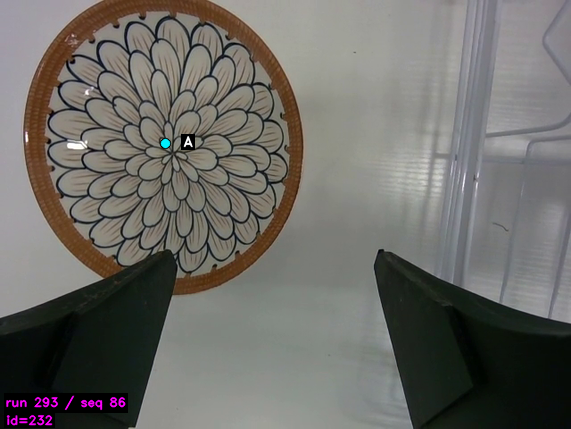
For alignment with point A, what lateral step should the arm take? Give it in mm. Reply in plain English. Roughly 84 mm left for point A.
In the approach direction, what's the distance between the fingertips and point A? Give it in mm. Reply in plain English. 127 mm forward.
